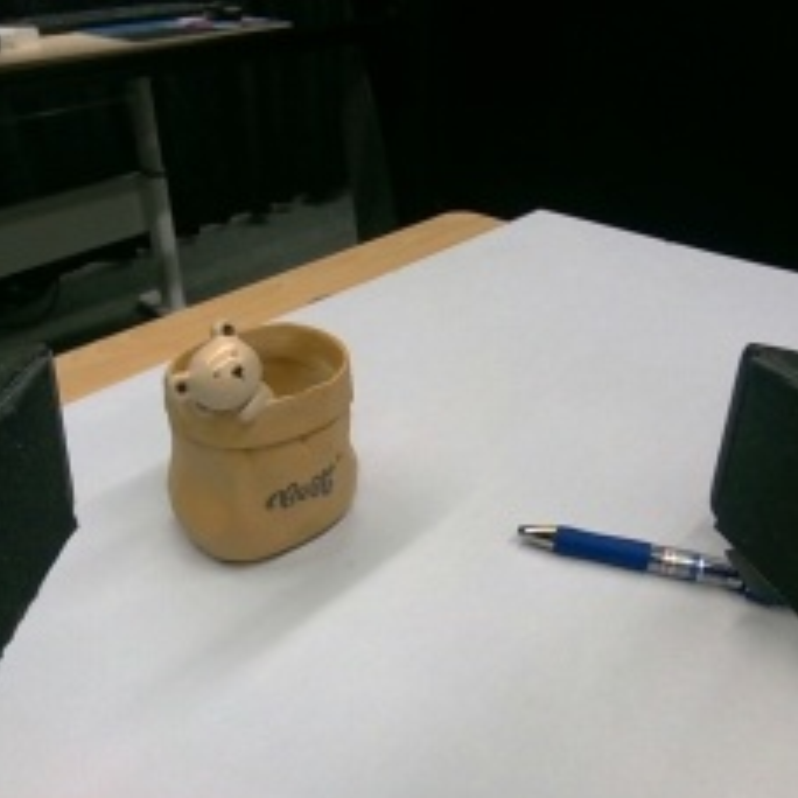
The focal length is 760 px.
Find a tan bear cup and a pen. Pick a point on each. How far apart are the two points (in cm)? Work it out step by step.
Tan bear cup: pixel (264, 453), depth ≈ 30.0 cm
Pen: pixel (631, 554), depth ≈ 31.4 cm
Gap across the image ≈ 15.6 cm
Depth gap = 31.4 - 30.0 = 1.4 cm
Total distance = √(gap across the image² + depth gap²) = √(15.6² + 1.4²) = 15.7 cm
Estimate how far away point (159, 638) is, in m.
0.296
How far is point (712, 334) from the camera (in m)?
0.492
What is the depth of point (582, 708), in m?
0.262
